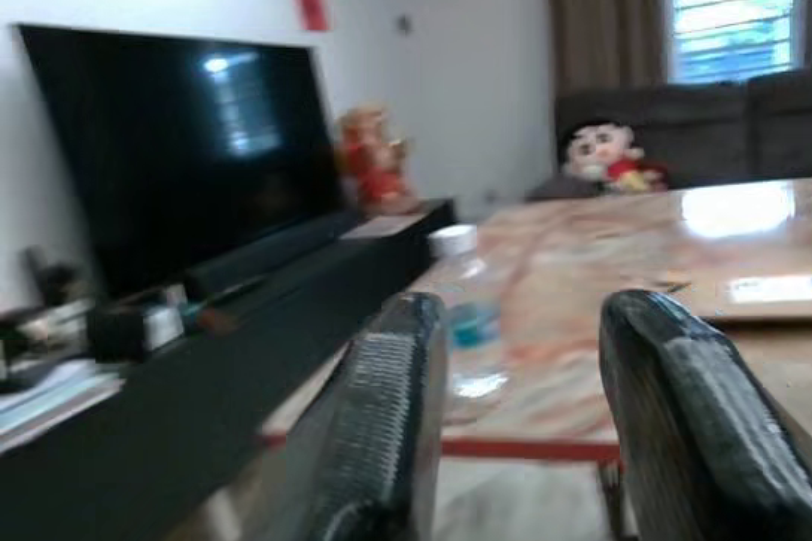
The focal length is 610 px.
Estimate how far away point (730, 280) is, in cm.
62.7
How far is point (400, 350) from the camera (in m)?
0.071
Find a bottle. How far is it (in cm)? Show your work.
Location: (468, 361)
Opposite edges: (458, 225), (484, 402)
Span in the image = sqrt((484 - 458)^2 + (402 - 225)^2) = 179 px
True span ≈ 14.7 cm
Depth = focal length * true span / span in the image = 610 * 14.7 / 179 = 50.1 cm
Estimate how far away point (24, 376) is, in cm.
96.8
